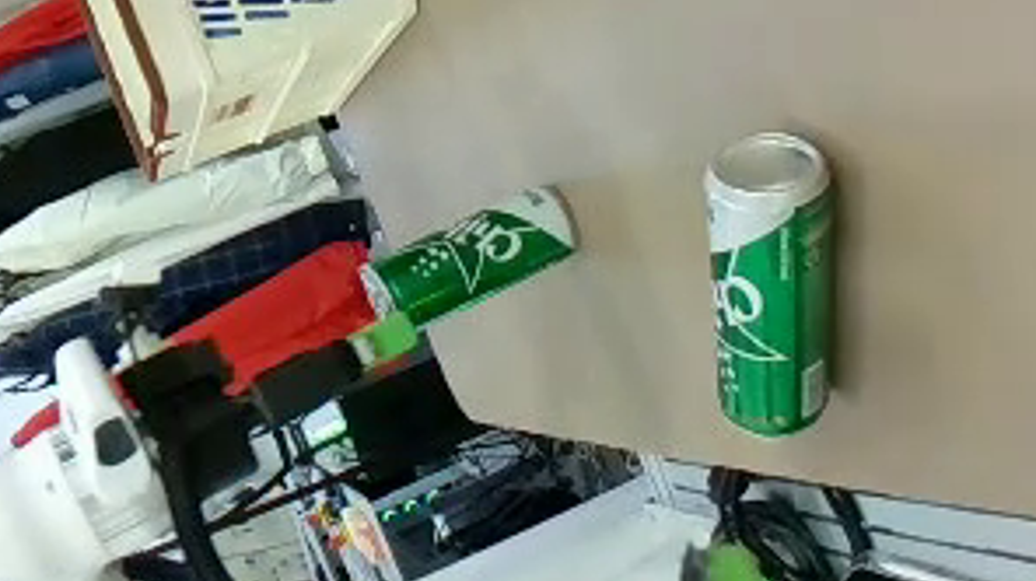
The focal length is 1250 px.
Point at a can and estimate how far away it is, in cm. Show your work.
Position in the image: (768, 183)
Endpoints: (715, 288), (831, 281)
Size in the image = sqrt((831 - 715)**2 + (288 - 281)**2) = 116 px
Real size ~ 5.0 cm
Depth = focal length * real size / size in the image = 1250 * 5.0 / 116 = 53.9 cm
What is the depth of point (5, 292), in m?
2.230
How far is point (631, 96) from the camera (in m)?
0.647
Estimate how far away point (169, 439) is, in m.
0.693
